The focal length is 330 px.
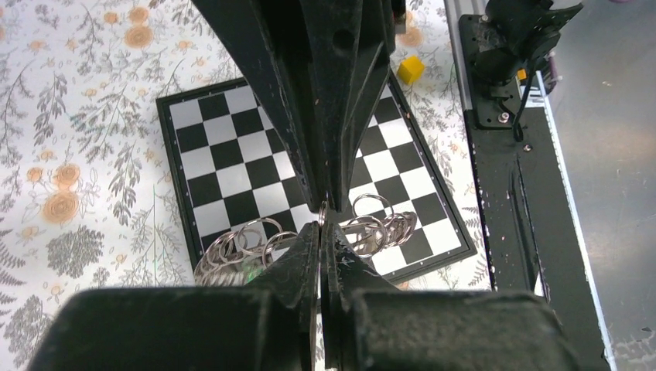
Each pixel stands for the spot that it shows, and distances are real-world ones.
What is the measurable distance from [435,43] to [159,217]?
46.5 cm

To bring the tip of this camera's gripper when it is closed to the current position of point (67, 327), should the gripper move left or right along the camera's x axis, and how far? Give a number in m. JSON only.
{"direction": "left", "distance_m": 0.023}

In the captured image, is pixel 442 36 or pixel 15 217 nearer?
pixel 15 217

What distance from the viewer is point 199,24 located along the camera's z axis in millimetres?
494

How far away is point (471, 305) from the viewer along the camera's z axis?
32 mm

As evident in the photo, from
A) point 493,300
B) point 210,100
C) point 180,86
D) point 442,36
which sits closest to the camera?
point 493,300

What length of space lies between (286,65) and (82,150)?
42.4 cm

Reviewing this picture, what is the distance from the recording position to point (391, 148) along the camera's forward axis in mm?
427

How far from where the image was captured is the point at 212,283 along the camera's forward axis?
367 mm

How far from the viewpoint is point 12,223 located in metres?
0.388

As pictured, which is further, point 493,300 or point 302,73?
point 302,73

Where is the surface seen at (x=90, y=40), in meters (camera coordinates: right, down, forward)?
(-0.345, -0.214, 0.474)

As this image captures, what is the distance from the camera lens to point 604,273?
16.24 inches

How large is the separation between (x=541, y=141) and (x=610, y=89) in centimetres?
16.1

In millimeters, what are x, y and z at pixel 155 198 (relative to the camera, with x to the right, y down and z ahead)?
(-215, 11, 409)

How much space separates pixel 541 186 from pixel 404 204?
0.650ft

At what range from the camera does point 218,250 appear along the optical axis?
1.209 ft

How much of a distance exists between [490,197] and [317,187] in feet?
1.185

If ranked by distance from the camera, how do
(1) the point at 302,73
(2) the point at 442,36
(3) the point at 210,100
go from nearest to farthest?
(1) the point at 302,73
(3) the point at 210,100
(2) the point at 442,36

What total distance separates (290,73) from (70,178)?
1.379ft

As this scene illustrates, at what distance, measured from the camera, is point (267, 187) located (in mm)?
400

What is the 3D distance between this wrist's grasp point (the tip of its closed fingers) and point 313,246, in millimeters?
41

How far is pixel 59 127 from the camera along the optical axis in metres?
0.429

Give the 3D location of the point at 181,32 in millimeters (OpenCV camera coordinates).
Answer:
(-219, -231, 487)

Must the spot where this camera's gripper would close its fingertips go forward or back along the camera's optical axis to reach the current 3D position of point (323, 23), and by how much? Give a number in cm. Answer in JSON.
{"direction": "back", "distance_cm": 4.8}

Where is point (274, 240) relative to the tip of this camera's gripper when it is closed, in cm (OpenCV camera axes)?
(-6.1, 4.0, 22.8)
